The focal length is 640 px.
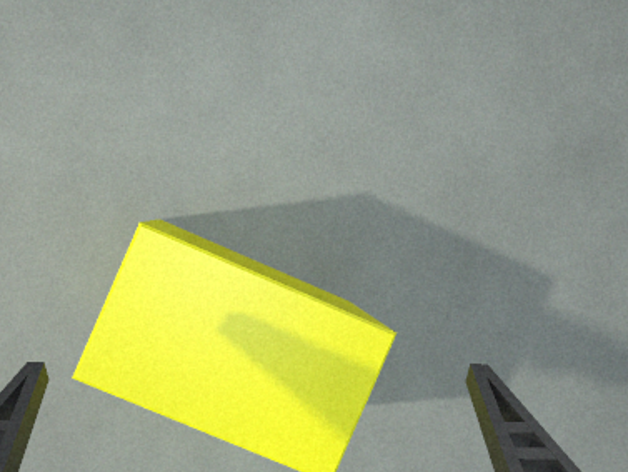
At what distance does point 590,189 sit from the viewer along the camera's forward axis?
0.964ft

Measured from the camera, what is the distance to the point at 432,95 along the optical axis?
0.923ft

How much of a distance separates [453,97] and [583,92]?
0.058m

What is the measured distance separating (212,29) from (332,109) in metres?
0.060

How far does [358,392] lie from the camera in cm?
20.4

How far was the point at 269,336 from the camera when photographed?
19.9 cm

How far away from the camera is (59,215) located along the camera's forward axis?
25.9cm

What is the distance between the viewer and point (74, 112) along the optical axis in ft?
0.846

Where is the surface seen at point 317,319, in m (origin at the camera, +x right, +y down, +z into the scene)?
(0.001, 0.026, 0.201)

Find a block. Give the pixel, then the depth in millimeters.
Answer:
[235,349], 197 millimeters

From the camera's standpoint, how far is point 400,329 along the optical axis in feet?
0.929

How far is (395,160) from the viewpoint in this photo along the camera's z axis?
0.280 metres

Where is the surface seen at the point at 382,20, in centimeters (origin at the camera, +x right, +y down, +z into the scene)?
(2.8, -9.1, 27.7)

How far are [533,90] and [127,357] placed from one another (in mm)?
205
